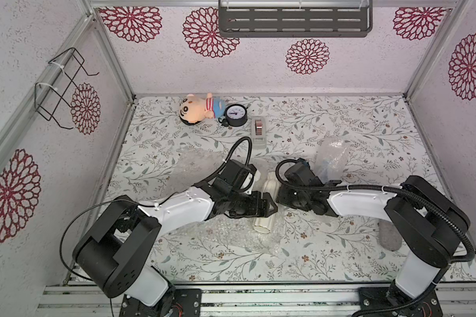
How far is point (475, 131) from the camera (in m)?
0.93
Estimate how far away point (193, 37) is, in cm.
107.5
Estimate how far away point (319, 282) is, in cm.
79.3
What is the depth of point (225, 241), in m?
0.86
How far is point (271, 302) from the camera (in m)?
0.77
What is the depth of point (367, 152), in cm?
106.2
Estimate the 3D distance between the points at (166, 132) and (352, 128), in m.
0.71
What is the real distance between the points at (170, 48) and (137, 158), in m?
0.42
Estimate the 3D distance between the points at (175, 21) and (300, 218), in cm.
77.3
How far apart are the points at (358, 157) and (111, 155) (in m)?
0.91
